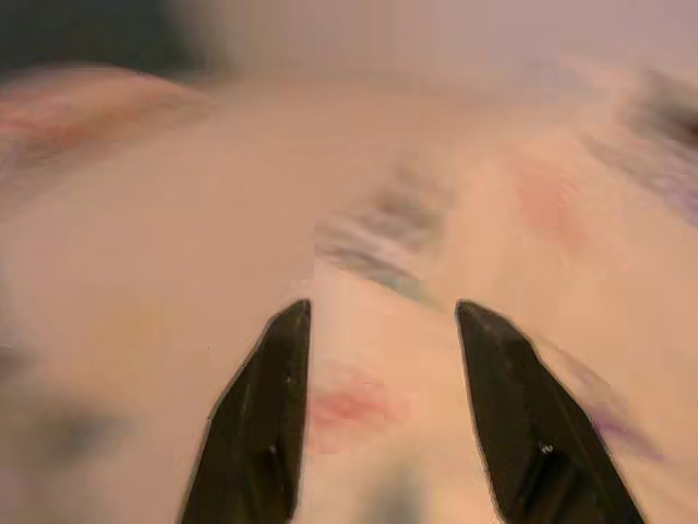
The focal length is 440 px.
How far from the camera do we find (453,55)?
2.675 feet

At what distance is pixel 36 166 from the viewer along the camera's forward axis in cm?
90.3

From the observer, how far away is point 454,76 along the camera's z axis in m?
0.827

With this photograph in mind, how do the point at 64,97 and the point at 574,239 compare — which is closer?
the point at 574,239

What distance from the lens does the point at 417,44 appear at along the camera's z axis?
828mm

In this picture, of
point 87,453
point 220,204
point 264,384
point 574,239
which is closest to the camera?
point 264,384

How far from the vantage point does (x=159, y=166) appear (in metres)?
0.888

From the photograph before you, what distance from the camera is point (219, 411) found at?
74 mm

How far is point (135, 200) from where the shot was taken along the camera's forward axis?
0.808 metres

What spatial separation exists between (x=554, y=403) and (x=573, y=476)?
0.040 feet

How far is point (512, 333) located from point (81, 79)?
1.086 metres

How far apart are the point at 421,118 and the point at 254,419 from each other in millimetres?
837

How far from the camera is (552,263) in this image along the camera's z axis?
0.456 m

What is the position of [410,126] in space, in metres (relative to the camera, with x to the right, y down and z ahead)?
(0.111, -0.242, 0.831)

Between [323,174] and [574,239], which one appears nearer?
[574,239]

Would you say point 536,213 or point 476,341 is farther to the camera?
point 536,213

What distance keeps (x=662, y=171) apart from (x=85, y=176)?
0.957 m

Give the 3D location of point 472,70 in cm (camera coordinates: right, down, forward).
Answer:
(22.0, -33.7, 81.1)

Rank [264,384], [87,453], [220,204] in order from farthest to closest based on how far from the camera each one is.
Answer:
[220,204] → [87,453] → [264,384]

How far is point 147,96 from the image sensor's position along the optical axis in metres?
0.970

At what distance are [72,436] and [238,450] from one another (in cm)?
43.6

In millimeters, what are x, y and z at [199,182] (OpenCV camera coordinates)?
(-278, -136, 824)

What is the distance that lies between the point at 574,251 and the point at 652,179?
16.8 cm
